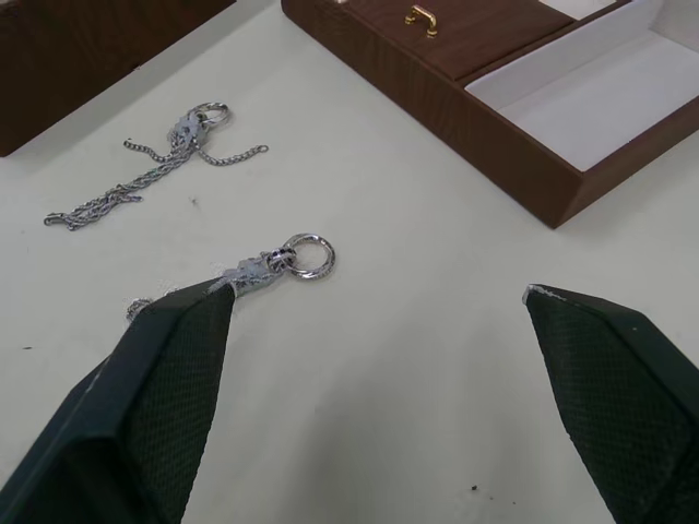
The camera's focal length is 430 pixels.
Is the spot at pixel (567, 395) less than 110 millimetres out from the lens?
(A) No
(B) Yes

(B) Yes

Between the spot at pixel (348, 486) and the spot at pixel (192, 250), how much farther out is the latter?
(A) 14 millimetres
(B) 83 millimetres
(C) 25 millimetres
(D) 46 millimetres

(D) 46 millimetres

Estimate the distance that separates the spot at pixel (96, 197) and the spot at pixel (348, 486).
(A) 154 millimetres
(B) 91 millimetres

(A) 154 millimetres

distance camera the spot at pixel (475, 468)
(A) 80 millimetres
(B) 115 millimetres
(C) 56 millimetres
(D) 166 millimetres

(B) 115 millimetres

What depth would a depth sensor at the camera report for the spot at pixel (514, 236)?
(A) 88 millimetres
(B) 162 millimetres
(C) 300 millimetres
(D) 556 millimetres

(B) 162 millimetres

